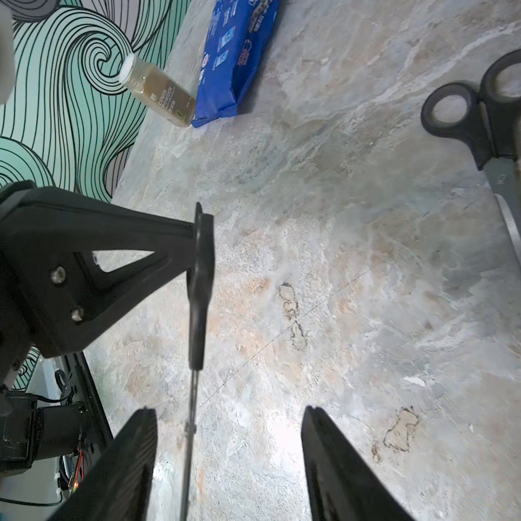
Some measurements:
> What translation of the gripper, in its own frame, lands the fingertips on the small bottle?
4 inches left, 4 inches up and 15 inches forward.
